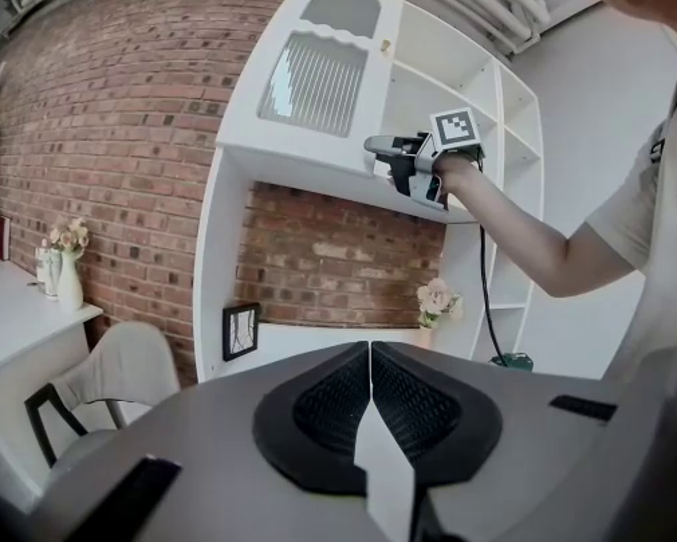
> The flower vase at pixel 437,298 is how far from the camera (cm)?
54.9 cm
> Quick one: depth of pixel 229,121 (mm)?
285 mm
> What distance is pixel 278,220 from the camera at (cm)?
63.6 cm
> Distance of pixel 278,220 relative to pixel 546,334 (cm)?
124.1 cm
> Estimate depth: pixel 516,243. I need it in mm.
226 mm
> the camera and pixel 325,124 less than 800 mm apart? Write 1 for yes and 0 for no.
1
